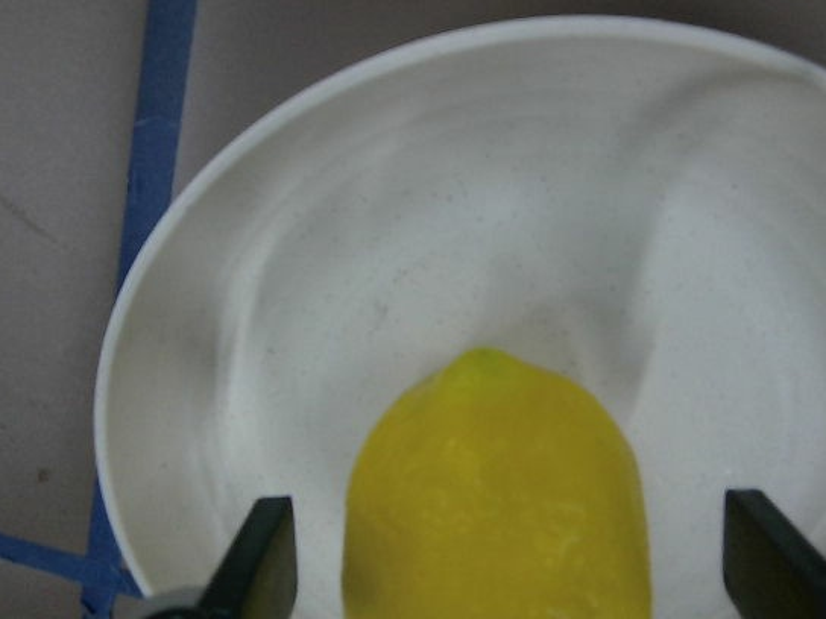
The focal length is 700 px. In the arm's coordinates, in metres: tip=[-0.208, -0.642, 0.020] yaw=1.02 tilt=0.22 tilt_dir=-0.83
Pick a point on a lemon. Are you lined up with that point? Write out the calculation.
Lemon: pixel (494, 496)
Spot straight below the gripper: (505, 468)
Offset right in the image ≈ -0.003 m
Offset up in the image ≈ 0.031 m, after correcting for the viewing angle (in raw pixels, the point is below the landing spot)
Image right, in the arm's axes = (cos(yaw), sin(yaw)) = (cos(1.02), sin(1.02)) = (0.523, 0.852)
Image up, in the arm's axes = (-sin(yaw), cos(yaw)) = (-0.852, 0.523)
Move = offset right · image right + offset up · image up = -0.003 · (0.523, 0.852) + 0.031 · (-0.852, 0.523) = (-0.028, 0.014) m
Goal = tip + move = (-0.208, -0.642) + (-0.028, 0.014) = (-0.236, -0.628) m
Length of the move = √((-0.028)² + 0.014²) = 0.031 m
Lined up (within 0.02 m)? 0.031 ≥ 0.02, so no
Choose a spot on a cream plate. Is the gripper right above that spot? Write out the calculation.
Cream plate: pixel (419, 166)
Spot straight below the gripper: (505, 468)
Offset right in the image ≈ -0.019 m
Offset up in the image ≈ 0.079 m
Image right, in the arm's axes = (cos(yaw), sin(yaw)) = (cos(1.02), sin(1.02)) = (0.523, 0.852)
Image up, in the arm's axes = (-sin(yaw), cos(yaw)) = (-0.852, 0.523)
Move = offset right · image right + offset up · image up = -0.019 · (0.523, 0.852) + 0.079 · (-0.852, 0.523) = (-0.077, 0.025) m
Goal = tip + move = (-0.208, -0.642) + (-0.077, 0.025) = (-0.285, -0.617) m
Length of the move = √((-0.077)² + 0.025²) = 0.081 m
Lined up (within 0.02 m)? 0.081 ≥ 0.02, so no
